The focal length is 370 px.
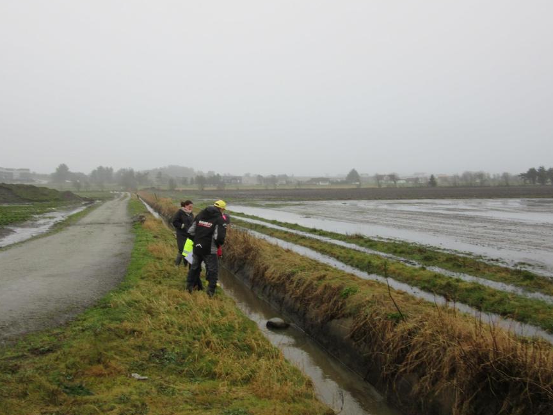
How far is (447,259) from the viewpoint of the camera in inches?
591

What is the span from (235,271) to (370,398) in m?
9.31

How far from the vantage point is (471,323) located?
6.11m

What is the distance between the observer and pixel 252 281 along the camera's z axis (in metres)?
13.4

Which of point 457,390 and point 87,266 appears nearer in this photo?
point 457,390

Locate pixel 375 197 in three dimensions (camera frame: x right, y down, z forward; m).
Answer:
(19.60, -1.85, 74.49)

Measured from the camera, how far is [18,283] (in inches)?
422

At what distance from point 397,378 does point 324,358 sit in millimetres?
1985

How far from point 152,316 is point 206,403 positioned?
141 inches

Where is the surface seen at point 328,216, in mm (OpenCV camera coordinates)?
(5279, 954, 38408)

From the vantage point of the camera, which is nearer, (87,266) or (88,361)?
(88,361)

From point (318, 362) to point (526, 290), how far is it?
23.9ft

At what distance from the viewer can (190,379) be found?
5517 mm

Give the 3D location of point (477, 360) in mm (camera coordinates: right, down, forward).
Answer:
(2777, 2127, 5151)

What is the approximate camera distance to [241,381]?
220 inches

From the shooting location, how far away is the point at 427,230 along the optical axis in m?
25.3

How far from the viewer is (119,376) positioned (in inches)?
209

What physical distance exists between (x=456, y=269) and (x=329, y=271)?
18.4ft

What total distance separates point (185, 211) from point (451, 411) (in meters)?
8.26

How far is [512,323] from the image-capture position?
8.52m

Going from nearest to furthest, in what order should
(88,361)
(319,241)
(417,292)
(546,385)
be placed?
(546,385) < (88,361) < (417,292) < (319,241)

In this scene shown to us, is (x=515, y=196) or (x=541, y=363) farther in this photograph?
(x=515, y=196)

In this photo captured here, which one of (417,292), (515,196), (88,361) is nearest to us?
(88,361)
